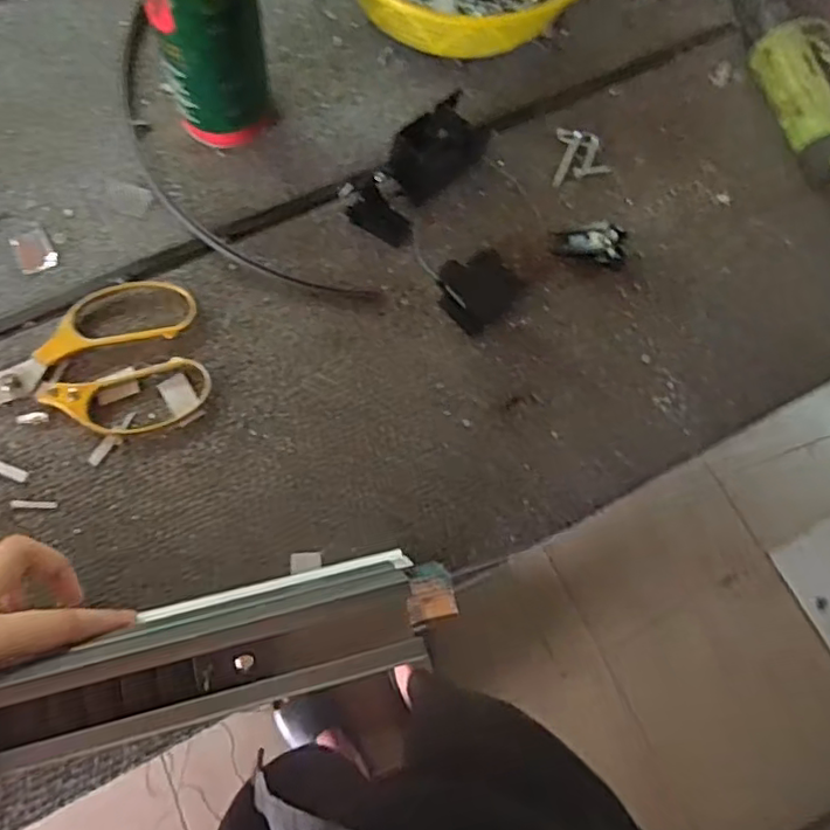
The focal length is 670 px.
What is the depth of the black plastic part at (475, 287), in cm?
43.3
